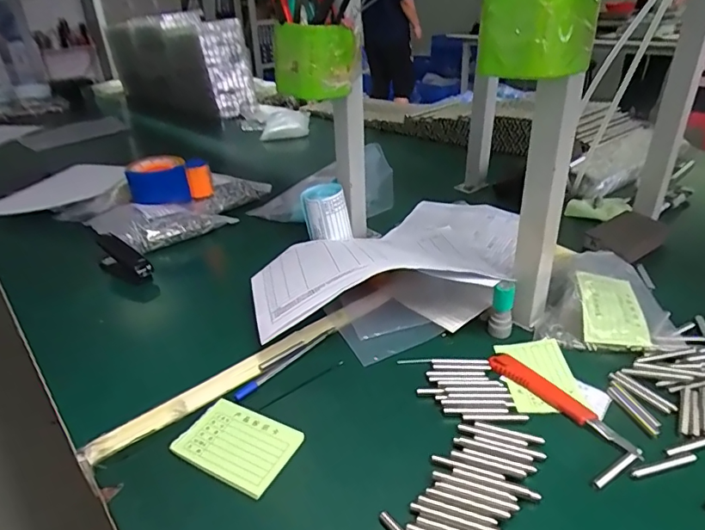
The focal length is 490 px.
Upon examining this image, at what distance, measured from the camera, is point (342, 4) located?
55.1 cm

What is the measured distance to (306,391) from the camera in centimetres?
49.0

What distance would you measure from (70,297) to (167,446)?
38.31 inches

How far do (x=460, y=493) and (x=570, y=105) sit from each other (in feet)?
1.134

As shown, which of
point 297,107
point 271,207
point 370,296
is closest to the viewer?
point 370,296

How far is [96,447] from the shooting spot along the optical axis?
439 millimetres

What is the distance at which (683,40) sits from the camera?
0.635m

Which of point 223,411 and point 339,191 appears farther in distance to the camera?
point 339,191

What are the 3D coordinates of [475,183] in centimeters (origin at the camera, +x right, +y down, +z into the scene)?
(24.2, -16.0, 95.8)

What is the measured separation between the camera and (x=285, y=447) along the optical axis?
1.400 ft

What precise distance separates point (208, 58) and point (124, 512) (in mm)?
1683

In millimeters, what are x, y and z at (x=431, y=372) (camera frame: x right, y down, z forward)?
(80, 109, 493)

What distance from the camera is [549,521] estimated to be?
0.355m

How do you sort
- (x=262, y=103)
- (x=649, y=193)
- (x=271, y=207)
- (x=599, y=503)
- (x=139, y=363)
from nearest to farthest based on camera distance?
1. (x=599, y=503)
2. (x=649, y=193)
3. (x=271, y=207)
4. (x=139, y=363)
5. (x=262, y=103)

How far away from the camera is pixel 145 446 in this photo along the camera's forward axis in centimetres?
43.8

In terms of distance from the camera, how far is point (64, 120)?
6.505 ft

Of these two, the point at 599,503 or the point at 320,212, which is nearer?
the point at 599,503

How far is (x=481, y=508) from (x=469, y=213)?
492mm

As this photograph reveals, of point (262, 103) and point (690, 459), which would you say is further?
point (262, 103)

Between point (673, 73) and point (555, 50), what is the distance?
16.32 inches

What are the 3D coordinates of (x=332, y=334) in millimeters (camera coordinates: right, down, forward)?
(-23, 80, 567)

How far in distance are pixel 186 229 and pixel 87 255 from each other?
0.407 metres

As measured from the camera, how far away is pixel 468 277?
1.703ft
